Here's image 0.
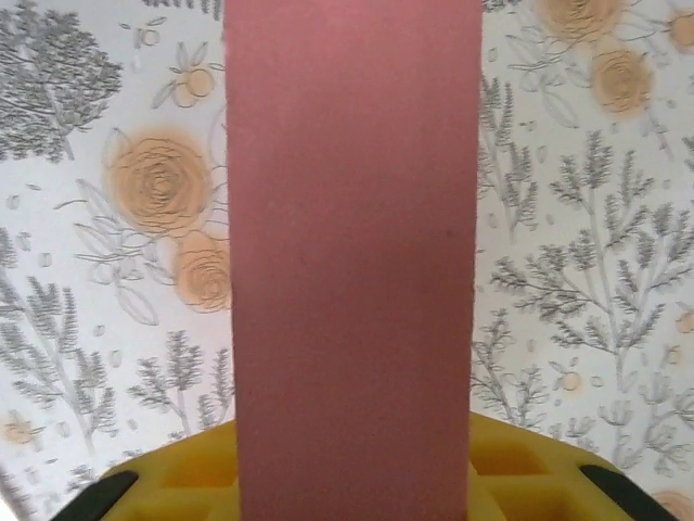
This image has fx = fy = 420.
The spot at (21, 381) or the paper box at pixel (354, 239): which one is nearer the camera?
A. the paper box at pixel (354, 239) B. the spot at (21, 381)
A
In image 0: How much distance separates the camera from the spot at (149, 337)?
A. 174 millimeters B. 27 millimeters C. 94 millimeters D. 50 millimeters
A
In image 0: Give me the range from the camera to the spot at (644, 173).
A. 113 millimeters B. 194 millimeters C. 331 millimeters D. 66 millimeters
B
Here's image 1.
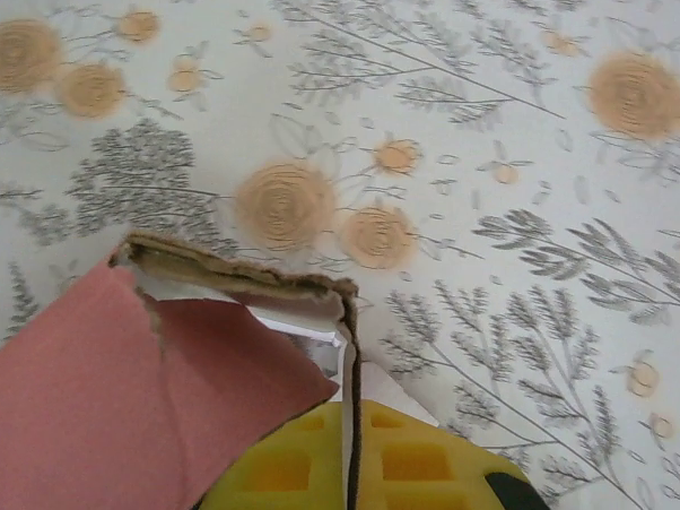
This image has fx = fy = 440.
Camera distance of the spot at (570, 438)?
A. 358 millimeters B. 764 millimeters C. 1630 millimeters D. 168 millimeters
D
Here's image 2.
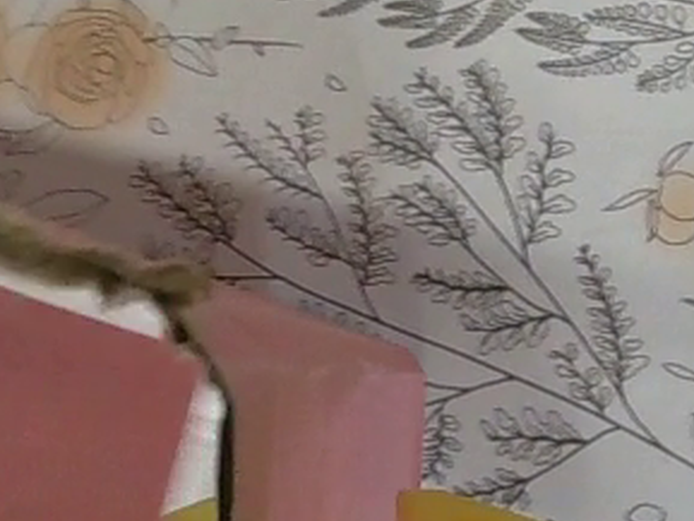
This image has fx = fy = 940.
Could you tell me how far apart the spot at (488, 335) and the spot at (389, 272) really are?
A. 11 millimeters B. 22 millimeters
B
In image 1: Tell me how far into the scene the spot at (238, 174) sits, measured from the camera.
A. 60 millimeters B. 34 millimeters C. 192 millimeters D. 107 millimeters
C
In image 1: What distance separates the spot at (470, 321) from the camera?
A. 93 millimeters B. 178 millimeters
B
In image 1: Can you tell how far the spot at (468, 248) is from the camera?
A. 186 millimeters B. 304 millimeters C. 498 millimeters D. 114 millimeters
A
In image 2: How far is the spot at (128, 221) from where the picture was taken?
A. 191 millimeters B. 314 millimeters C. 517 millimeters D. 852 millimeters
A
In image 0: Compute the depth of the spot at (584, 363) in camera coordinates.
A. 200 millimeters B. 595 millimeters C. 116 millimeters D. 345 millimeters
A
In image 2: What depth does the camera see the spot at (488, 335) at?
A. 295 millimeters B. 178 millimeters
B
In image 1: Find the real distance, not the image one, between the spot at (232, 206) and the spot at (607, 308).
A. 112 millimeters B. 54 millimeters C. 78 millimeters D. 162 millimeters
D
